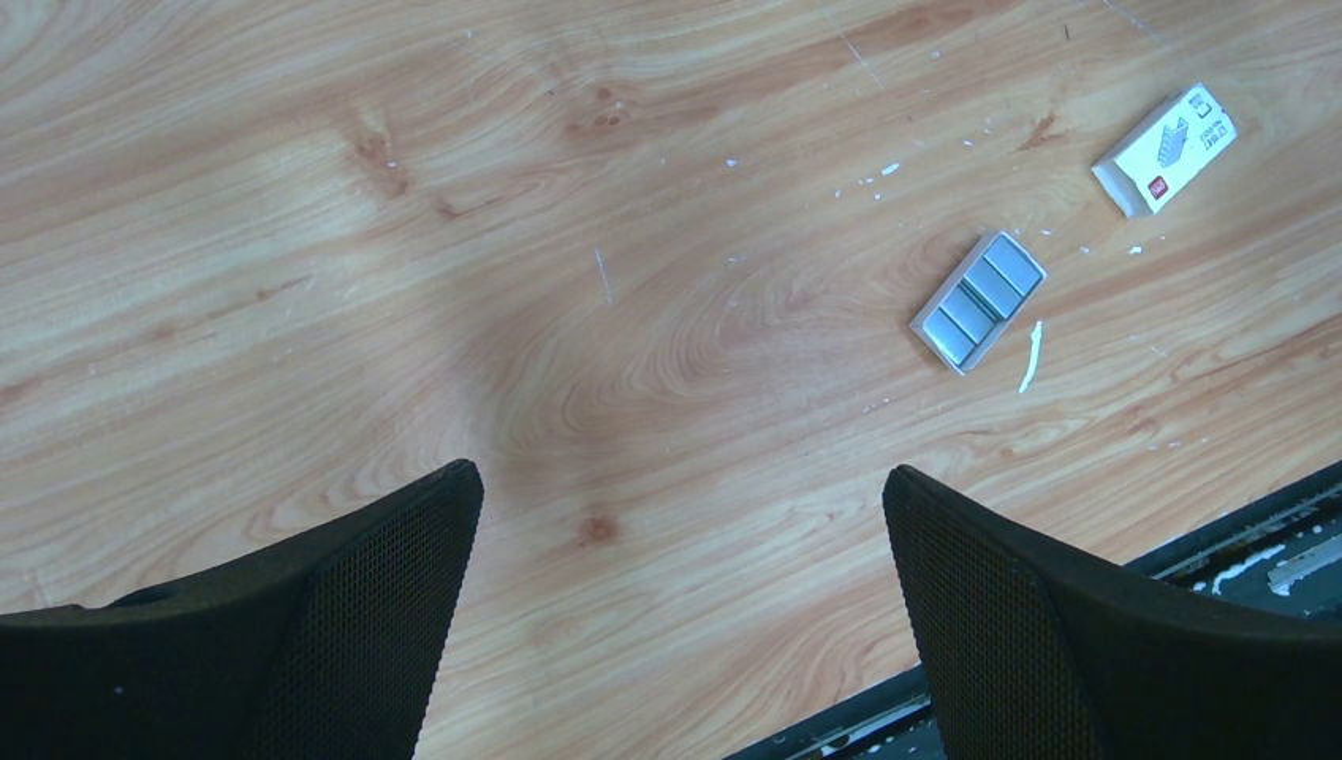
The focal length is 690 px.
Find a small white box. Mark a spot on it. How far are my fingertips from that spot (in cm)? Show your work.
Where the fingertips would meet: pixel (679, 472), depth ~ 14.9 cm
Small white box: pixel (1186, 133), depth ~ 29.7 cm
Forward = object depth - fingertip depth = 29.7 - 14.9 = 14.8 cm
Right of the fingertips ~ 22.2 cm
Down from the fingertips ~ -13.0 cm
Total distance = sqrt(forward**2 + right**2 + down**2) = sqrt(14.8**2 + 22.2**2 + (-13.0)**2) = 29.7 cm
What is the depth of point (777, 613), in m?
0.30
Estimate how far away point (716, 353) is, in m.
0.29
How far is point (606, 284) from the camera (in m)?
0.28
